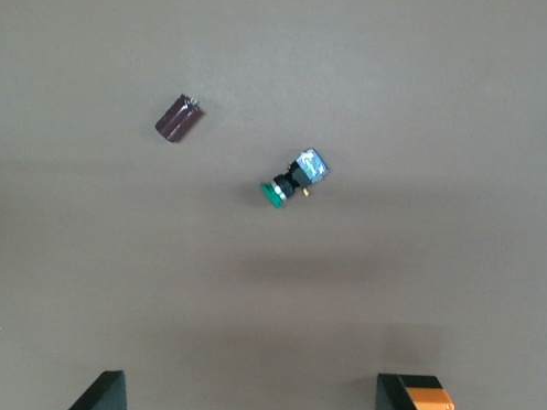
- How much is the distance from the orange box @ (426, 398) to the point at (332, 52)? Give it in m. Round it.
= 0.44
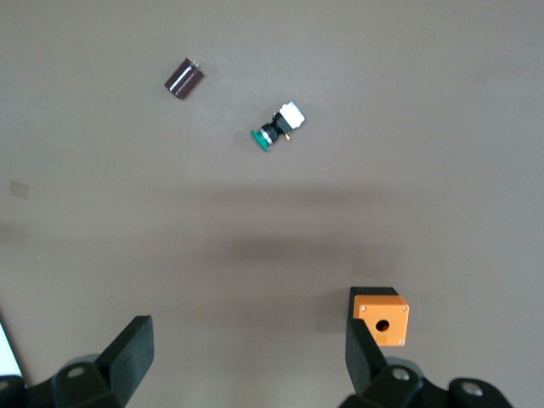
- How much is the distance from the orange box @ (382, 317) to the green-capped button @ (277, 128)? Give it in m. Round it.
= 0.33
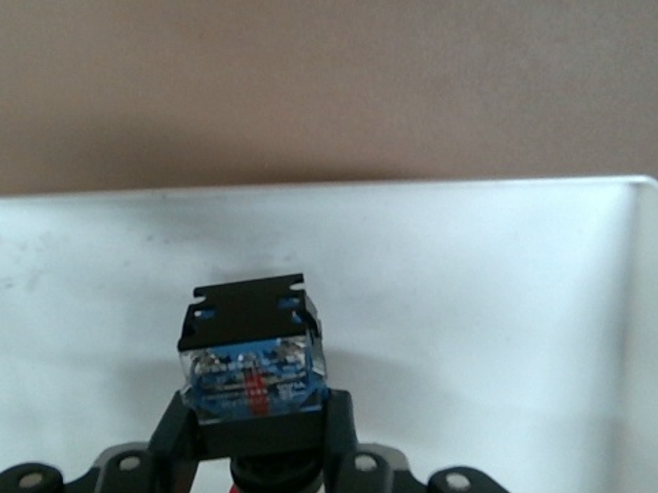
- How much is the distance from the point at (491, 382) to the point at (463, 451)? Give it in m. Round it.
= 0.03
